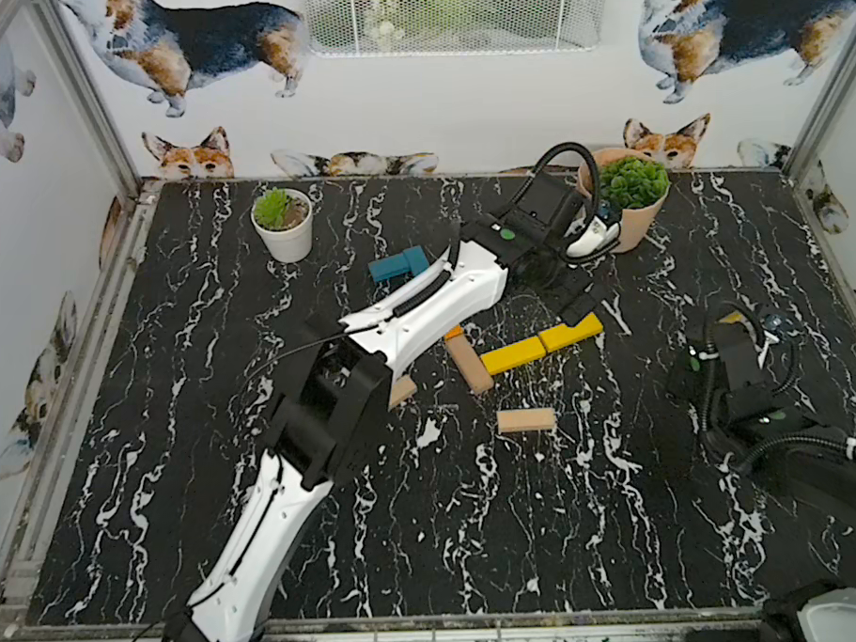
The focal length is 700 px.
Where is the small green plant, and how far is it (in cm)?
(272, 205), 105.3 cm
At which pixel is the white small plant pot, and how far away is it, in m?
(284, 220), 1.067 m
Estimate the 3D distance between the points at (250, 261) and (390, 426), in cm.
37.2
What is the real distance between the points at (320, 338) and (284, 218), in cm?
52.2
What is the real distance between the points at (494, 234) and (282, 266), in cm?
50.8
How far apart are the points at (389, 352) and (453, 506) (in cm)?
38.2
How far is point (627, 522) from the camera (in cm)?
86.2
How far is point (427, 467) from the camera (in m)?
0.909
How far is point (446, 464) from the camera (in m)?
0.911
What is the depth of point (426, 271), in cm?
67.0
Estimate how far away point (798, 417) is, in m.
0.659
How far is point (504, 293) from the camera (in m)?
0.711
